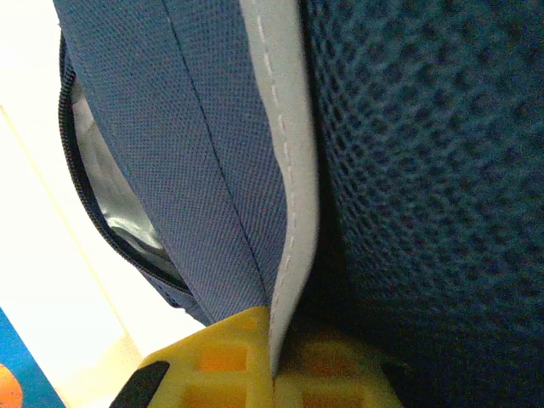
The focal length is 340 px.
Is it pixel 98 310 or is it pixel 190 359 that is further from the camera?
pixel 98 310

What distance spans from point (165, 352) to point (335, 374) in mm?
33

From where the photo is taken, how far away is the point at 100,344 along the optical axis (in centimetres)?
60.5

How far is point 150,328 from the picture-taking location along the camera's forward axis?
19.26 inches

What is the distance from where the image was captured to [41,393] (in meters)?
0.538

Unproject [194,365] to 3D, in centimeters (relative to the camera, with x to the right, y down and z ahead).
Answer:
(-1.4, 3.1, 6.3)

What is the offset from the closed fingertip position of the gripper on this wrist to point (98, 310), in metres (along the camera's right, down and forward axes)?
(-0.318, 0.162, 0.515)

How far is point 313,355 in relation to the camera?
0.214 ft

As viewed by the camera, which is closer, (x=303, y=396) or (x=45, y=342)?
(x=303, y=396)

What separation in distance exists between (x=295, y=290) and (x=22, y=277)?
0.639 metres

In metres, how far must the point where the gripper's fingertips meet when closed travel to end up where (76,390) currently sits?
0.651

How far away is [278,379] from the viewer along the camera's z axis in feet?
0.189

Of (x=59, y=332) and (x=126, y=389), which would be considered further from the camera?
(x=59, y=332)

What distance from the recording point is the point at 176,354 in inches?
2.55

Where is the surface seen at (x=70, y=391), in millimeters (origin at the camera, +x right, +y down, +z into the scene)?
(-341, 320, 565)

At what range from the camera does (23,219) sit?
54.9 centimetres

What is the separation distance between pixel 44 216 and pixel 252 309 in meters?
0.618

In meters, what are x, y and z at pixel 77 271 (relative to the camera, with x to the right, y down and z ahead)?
(-0.346, 0.121, 0.595)

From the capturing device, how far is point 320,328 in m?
0.076

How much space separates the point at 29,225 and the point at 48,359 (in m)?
0.225

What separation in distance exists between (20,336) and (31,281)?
0.279 ft

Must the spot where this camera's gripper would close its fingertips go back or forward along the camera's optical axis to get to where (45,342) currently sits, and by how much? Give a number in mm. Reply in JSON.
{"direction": "forward", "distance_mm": 456}

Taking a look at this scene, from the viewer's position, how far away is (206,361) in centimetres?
6.8
